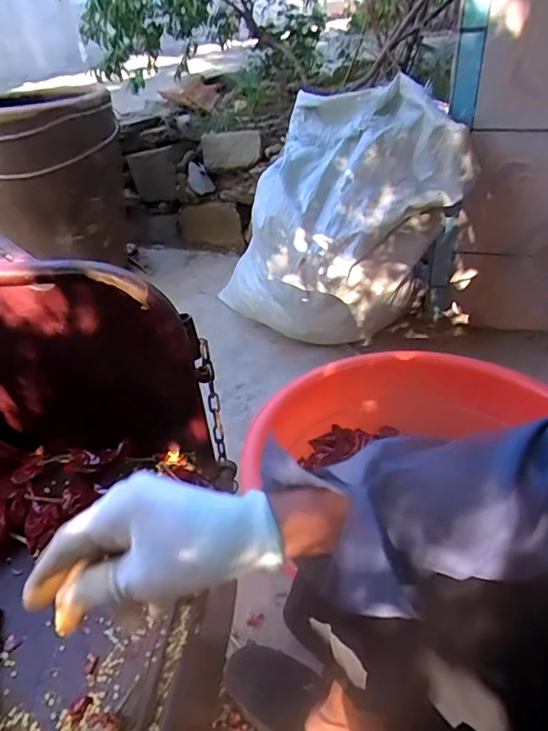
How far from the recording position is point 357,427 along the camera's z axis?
1054 mm

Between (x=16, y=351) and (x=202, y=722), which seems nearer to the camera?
(x=16, y=351)

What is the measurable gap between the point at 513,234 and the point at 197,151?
1.185 metres

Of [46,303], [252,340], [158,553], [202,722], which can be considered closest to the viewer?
[158,553]

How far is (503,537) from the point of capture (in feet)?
1.056

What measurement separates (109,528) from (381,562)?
6.25 inches

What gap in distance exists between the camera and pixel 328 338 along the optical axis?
140.5 cm

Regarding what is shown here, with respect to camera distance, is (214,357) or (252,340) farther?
(252,340)

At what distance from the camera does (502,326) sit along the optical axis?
1.436 meters

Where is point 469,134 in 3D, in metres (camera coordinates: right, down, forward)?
(0.416, -0.491, 1.107)

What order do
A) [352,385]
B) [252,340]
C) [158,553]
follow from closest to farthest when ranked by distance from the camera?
[158,553]
[352,385]
[252,340]

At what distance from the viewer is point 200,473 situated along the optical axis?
20.51 inches

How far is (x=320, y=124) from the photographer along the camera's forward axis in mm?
1268

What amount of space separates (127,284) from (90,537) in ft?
0.663

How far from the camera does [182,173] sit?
193.3cm

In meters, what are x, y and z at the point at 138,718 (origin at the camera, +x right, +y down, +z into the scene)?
(-0.091, 0.236, 0.348)

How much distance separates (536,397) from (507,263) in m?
0.527

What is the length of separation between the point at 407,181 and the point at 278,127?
139.6 centimetres

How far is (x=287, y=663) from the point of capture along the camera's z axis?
0.704 meters

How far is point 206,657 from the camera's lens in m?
0.748

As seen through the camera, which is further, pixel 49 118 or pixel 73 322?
pixel 49 118

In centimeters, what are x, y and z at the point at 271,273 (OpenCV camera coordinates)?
(-0.6, -23.7, 133.8)

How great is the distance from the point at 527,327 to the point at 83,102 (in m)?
1.392
